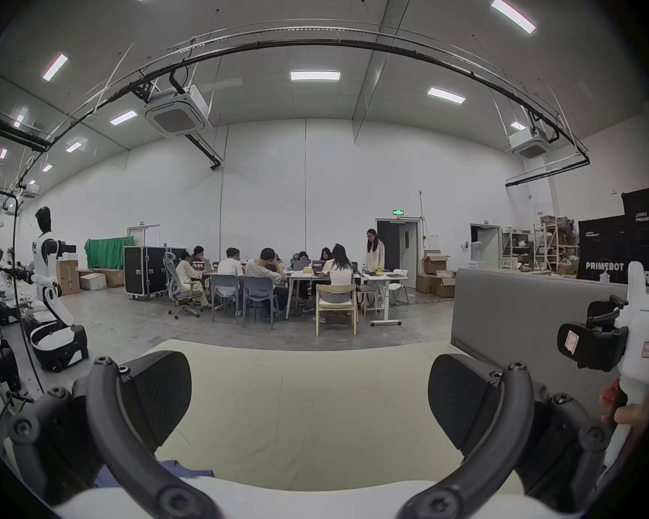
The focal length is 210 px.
<question>Depth check: which is nearer the camera, the spot at pixel <445, 285> or the spot at pixel <142, 258>?
[A] the spot at pixel <142, 258>
[B] the spot at pixel <445, 285></question>
<answer>A</answer>
<question>Which one is farther, camera-wise: the spot at pixel <381, 388> or the spot at pixel <464, 148>?
[A] the spot at pixel <381, 388>
[B] the spot at pixel <464, 148></question>
<answer>B</answer>
<question>If I'm looking through this camera, how far away is the spot at pixel <216, 126>?
[A] 78 feet
[B] 18 feet
[C] 38 feet
[D] 162 feet</question>
<answer>B</answer>
<question>I need to know if the spot at pixel <167, 217> is closer than 11 feet to the camera.
[A] Yes
[B] No</question>
<answer>B</answer>
<question>What's the as-the-crow-flies distance from the spot at pixel <145, 294> to the spot at pixel <216, 126>?
[A] 19 feet
[B] 69 feet
[C] 36 feet</question>
<answer>A</answer>
<question>What depth does the camera see the spot at pixel <145, 294> at?
[A] 12 feet
[B] 6 feet
[C] 25 feet</question>
<answer>A</answer>
<question>Judging from the image, how far is the spot at pixel <167, 217> from the spot at pixel <142, 258>?
[A] 18 feet
[B] 9 feet
[C] 75 feet
[D] 36 feet</question>
<answer>B</answer>
